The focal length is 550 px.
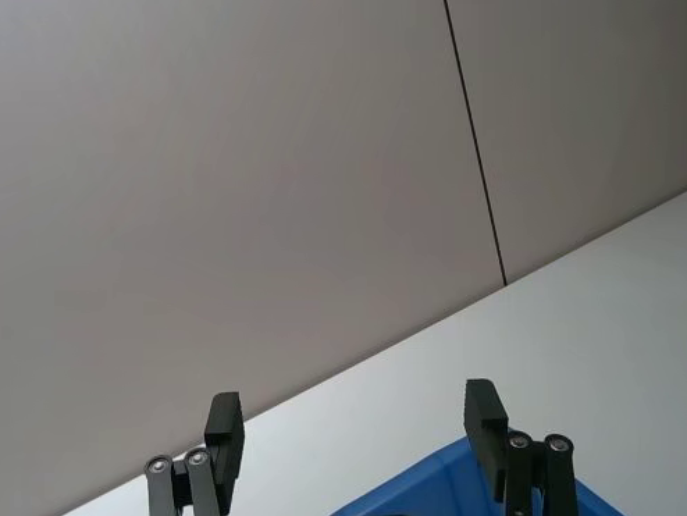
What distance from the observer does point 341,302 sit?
61.4 cm

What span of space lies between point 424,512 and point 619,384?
0.776 feet

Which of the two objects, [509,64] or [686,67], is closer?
[509,64]

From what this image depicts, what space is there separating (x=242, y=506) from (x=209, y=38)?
419 mm

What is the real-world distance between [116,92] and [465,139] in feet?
1.249

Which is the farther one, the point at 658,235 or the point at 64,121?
the point at 658,235

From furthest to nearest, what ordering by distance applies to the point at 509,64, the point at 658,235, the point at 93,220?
the point at 658,235 > the point at 509,64 > the point at 93,220

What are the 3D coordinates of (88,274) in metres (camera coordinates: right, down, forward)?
(-0.233, 0.015, 0.494)

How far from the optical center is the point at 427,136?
2.009 ft

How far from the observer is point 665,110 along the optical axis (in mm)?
759

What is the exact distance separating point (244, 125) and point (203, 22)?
100 mm

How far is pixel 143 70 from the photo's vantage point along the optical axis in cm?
47.3

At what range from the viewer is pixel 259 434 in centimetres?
56.4

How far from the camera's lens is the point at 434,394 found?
21.71 inches

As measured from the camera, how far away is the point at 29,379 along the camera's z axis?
1.619 feet

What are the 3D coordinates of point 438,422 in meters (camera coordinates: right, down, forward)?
(0.087, 0.150, 0.516)

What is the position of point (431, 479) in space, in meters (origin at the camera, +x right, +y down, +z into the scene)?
(0.057, 0.143, 0.367)

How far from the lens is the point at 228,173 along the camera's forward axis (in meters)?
0.527

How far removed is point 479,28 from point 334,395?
43.6 cm

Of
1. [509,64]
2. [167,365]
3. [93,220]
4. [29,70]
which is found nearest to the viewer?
[29,70]

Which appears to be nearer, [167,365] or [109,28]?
[109,28]

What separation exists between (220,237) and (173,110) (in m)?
0.129

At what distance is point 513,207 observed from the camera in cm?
68.9
